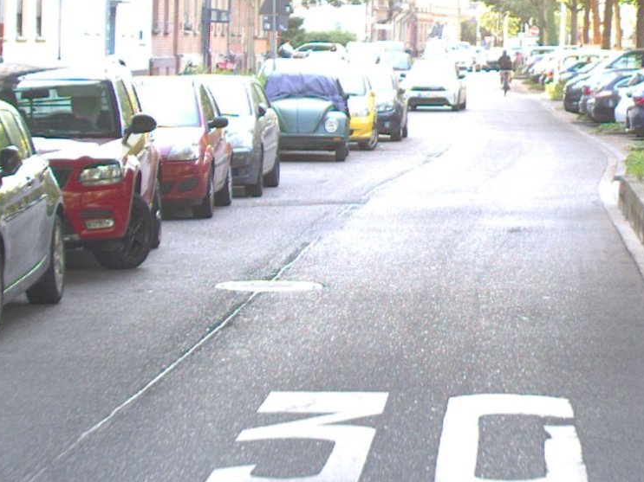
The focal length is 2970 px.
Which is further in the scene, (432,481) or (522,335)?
(522,335)

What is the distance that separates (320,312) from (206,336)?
6.07 feet

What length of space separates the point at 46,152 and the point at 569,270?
17.2ft

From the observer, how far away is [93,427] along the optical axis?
543 inches

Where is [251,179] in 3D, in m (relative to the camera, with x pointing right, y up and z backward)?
(-0.78, 0.68, -33.01)

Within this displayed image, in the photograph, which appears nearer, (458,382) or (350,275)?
(458,382)

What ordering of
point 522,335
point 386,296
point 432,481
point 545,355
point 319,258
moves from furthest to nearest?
point 319,258 → point 386,296 → point 522,335 → point 545,355 → point 432,481

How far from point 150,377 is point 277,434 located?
8.54 ft

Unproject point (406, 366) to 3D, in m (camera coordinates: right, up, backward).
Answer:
(0.47, -0.69, -16.61)

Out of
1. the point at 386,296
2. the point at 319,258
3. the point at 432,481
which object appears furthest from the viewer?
the point at 319,258

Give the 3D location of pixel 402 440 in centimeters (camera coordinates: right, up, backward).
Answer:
(36, -89, -1333)

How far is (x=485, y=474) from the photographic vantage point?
39.9 ft

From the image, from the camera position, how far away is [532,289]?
21546 millimetres

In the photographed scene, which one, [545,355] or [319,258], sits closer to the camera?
[545,355]

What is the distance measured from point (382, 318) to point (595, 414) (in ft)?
17.1

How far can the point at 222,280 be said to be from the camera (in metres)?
22.4

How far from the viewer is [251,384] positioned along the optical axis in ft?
51.0

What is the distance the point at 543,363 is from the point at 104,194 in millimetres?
6882

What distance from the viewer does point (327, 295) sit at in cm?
2129

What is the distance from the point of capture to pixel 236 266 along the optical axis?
24.0 m

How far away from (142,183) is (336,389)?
7.80 meters

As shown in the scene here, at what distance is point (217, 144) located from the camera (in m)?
30.4

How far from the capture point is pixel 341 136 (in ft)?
154
